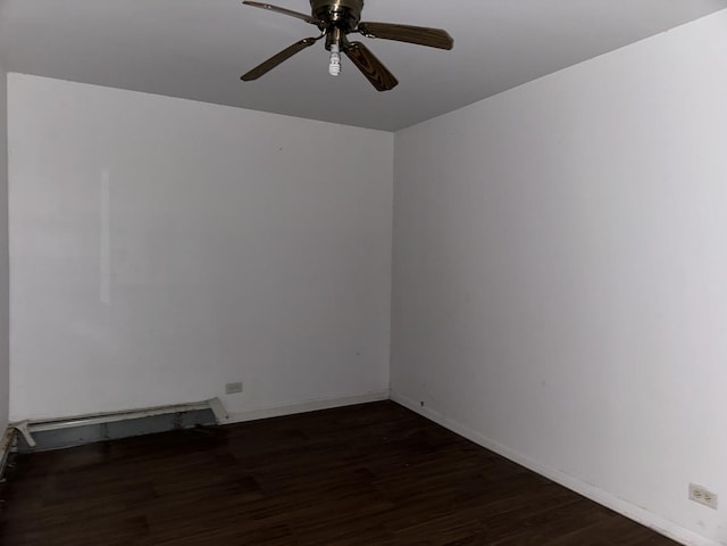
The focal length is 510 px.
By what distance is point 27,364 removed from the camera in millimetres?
3520

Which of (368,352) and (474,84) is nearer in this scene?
(474,84)

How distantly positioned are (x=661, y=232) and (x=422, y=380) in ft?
7.82

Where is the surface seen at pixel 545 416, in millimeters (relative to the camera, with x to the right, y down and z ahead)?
(1165, 918, 3271)

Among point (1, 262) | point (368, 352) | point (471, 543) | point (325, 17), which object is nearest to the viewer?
point (325, 17)

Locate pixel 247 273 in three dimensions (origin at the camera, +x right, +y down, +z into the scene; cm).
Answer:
(-96, 0, 421)

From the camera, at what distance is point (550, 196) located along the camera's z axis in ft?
10.6

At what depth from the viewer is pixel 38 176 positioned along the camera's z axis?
11.5 ft

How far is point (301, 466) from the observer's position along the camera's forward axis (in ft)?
11.0

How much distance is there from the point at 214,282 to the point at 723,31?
139 inches

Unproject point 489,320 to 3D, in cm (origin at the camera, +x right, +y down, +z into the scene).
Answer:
(91, 34, 372)

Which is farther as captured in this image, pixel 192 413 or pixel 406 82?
pixel 192 413

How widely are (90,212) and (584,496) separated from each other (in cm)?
374

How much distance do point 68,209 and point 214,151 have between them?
1119 mm

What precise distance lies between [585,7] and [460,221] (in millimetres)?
1879

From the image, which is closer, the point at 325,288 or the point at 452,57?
the point at 452,57

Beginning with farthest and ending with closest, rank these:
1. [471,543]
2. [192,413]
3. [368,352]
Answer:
[368,352] > [192,413] > [471,543]

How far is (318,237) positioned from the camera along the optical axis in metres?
4.51

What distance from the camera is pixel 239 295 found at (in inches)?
165

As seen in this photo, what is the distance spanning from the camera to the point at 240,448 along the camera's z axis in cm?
365

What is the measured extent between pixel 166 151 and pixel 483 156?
7.79ft

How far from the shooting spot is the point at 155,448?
11.8 feet

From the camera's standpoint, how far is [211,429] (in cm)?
400
